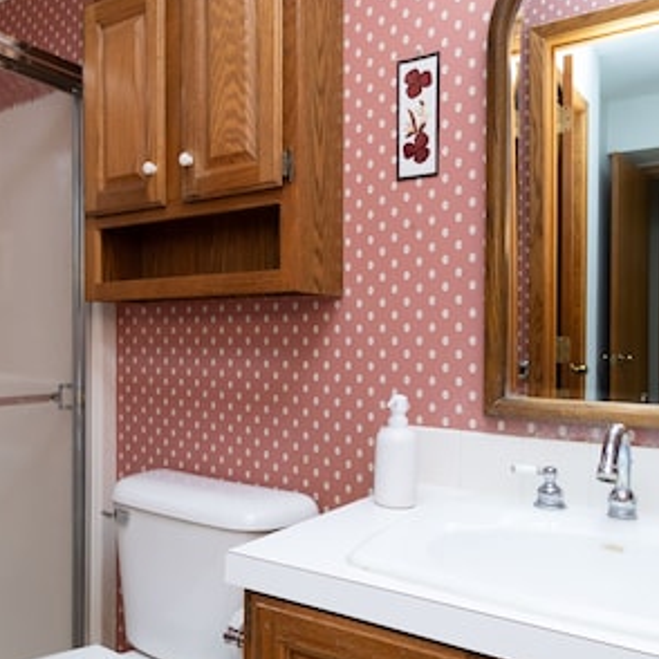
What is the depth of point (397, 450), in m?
1.25
